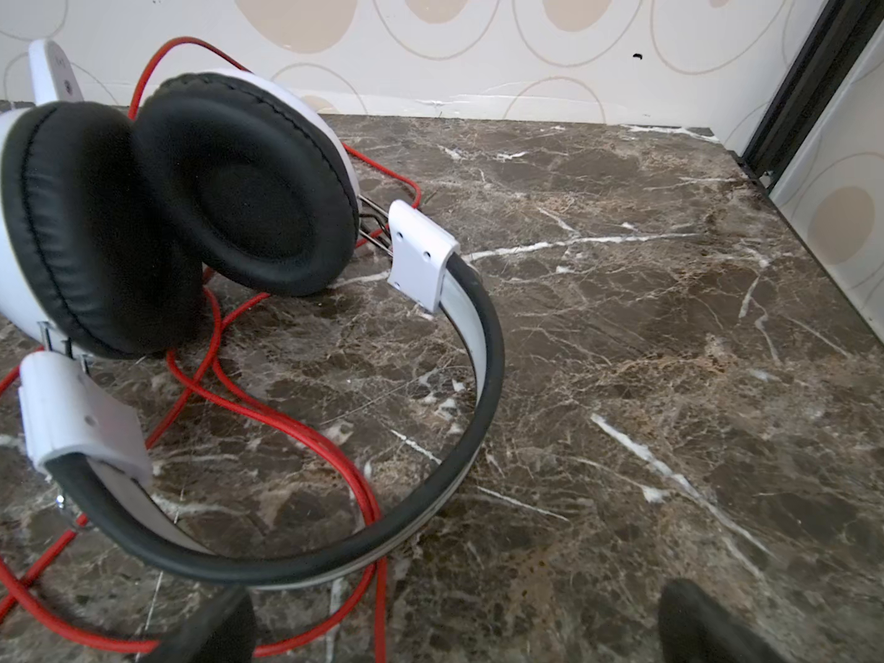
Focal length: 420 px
sideways move needed to align with the white-and-black headphones at (94, 205)? Tell me briefly.
Best guess: 130 mm left.
wrist cam: the ear cup at (242, 168) above or below the jaws' center line, how far
Tell me briefly.
Approximately 78 mm up.
Tell me whether the ear cup at (242, 168) is left or right of the end effector. Tell me briefly.
I'm going with left.
Looking at this photo, what's the depth of the white-and-black headphones at (94, 205)? Tell me briefly.
Estimated at 150 mm.
How much more forward travel do the fingers need to be level with the ear cup at (242, 168)? Tell me briefly.
137 mm more.
Please report the up or down distance, in the wrist camera image, between the gripper's pointing line and the white-and-black headphones at (94, 205). Tell me briefly.
About 68 mm up.
